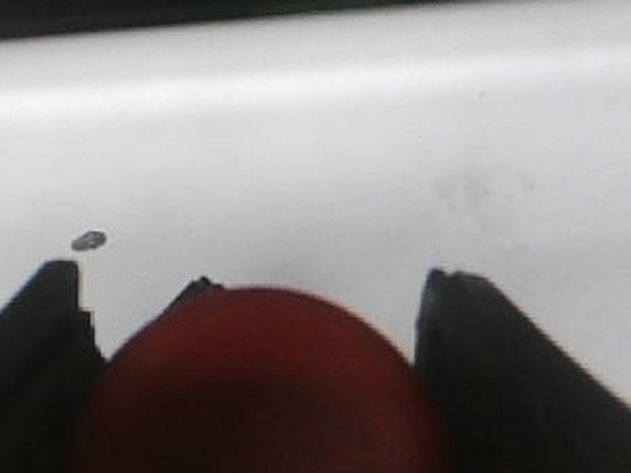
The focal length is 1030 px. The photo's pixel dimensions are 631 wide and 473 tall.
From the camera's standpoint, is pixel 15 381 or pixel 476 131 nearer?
pixel 15 381

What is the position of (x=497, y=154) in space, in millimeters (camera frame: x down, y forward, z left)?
(-19, 240, -42)

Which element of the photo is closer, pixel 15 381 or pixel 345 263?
pixel 15 381

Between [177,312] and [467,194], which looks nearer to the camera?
[177,312]

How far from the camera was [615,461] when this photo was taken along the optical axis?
0.274 ft

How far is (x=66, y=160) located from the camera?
23.3 cm

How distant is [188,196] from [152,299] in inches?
0.95

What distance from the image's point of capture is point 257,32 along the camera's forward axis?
240 millimetres

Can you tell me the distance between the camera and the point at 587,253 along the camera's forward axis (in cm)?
23.9

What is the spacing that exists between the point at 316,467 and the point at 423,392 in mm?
15

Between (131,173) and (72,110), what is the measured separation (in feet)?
0.07

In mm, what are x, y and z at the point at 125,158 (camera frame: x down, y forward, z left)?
(-18, 234, 43)

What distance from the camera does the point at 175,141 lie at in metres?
0.23

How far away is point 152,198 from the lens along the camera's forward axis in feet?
0.77

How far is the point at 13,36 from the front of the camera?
0.780ft

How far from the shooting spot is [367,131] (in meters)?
0.24

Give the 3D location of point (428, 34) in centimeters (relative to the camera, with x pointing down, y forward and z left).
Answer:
(-4.8, 24.3, -2.7)

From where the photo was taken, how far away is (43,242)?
0.23m

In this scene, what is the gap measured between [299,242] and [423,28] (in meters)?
0.06

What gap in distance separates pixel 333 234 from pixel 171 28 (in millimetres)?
62
